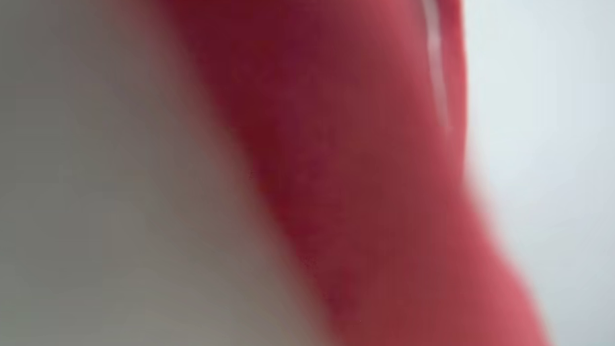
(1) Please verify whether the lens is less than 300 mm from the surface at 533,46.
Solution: no
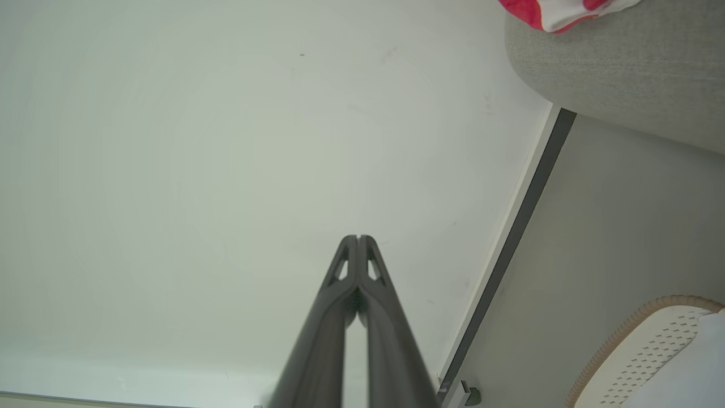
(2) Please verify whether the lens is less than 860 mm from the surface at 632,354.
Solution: yes
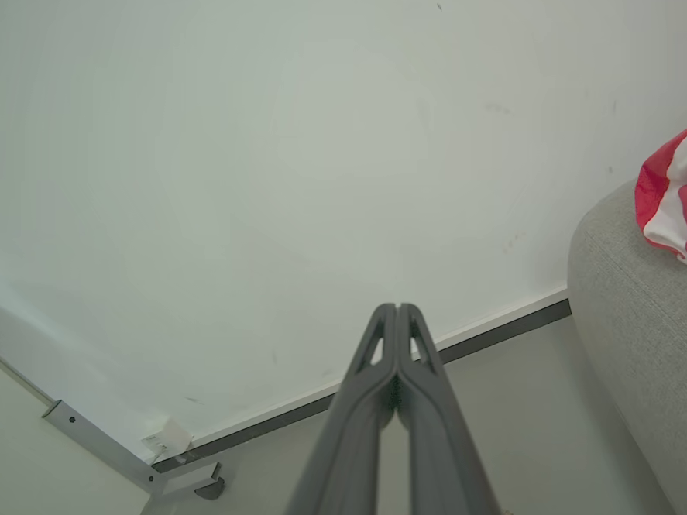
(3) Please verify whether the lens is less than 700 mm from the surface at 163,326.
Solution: no
